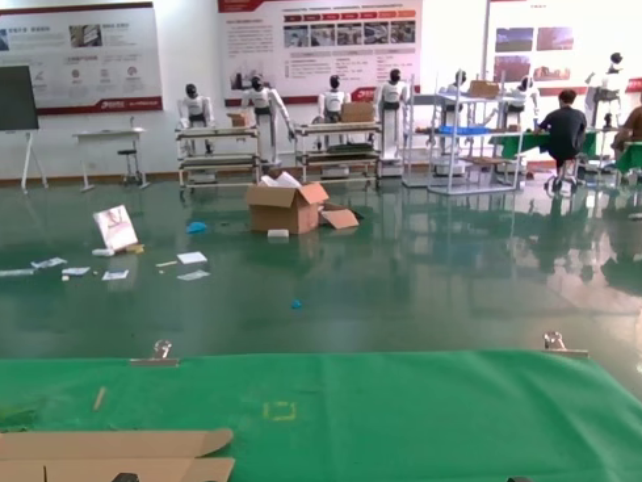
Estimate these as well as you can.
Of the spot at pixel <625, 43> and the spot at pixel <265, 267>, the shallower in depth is the spot at pixel <265, 267>.
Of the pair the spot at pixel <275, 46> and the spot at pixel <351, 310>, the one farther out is the spot at pixel <275, 46>.
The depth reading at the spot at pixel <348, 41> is 6.84 metres.
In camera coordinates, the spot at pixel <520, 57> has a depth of 6.53 metres.
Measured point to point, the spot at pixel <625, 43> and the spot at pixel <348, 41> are 3.29 metres apart.
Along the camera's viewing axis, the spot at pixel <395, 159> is 7.09 metres out.
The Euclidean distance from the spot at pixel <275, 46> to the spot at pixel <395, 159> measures 2.16 metres.
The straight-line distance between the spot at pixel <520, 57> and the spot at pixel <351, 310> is 4.83 metres.
